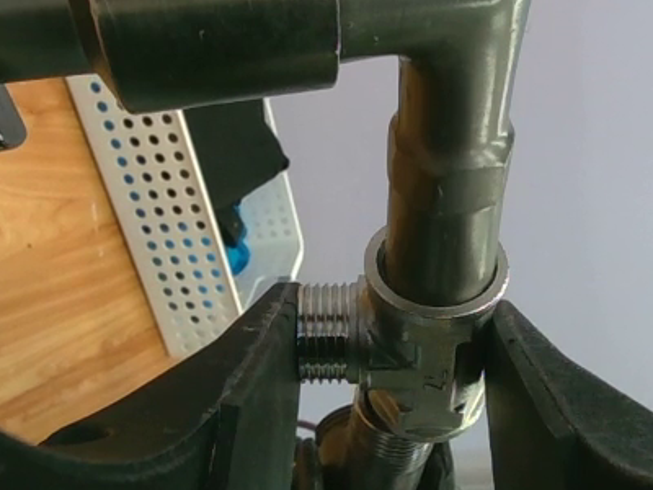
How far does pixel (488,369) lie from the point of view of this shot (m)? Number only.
0.123
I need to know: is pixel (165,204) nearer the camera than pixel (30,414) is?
no
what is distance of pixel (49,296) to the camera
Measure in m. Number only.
0.497
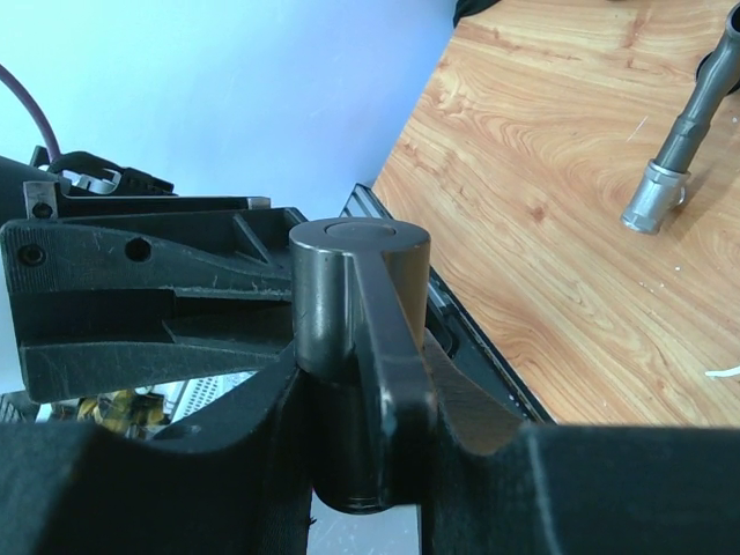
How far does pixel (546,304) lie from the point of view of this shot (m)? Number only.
0.403
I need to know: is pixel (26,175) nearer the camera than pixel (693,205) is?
yes
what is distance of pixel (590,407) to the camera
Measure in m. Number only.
0.343
